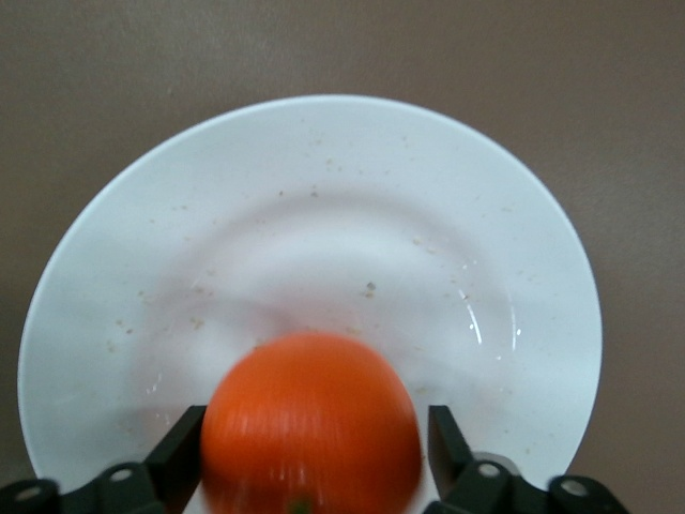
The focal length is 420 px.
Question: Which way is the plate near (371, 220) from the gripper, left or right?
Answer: right

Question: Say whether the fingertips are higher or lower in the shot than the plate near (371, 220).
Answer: lower

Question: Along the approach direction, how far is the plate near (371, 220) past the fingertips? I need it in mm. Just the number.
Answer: 11

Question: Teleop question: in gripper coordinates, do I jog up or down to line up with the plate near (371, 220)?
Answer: up

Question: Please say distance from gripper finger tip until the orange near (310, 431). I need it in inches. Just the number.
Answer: 1.9

